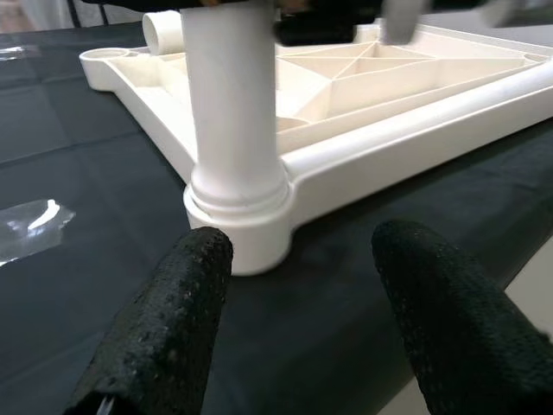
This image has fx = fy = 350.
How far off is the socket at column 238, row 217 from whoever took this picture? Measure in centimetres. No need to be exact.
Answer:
About 16 cm.
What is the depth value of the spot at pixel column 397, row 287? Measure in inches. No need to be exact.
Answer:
About 3 in.
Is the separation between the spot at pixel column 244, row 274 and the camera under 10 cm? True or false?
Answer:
False.
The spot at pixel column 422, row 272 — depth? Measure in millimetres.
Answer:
About 75 mm.
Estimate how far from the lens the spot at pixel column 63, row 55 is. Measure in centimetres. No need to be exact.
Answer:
About 51 cm.
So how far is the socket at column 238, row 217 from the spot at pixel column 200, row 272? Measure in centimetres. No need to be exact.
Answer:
About 8 cm.
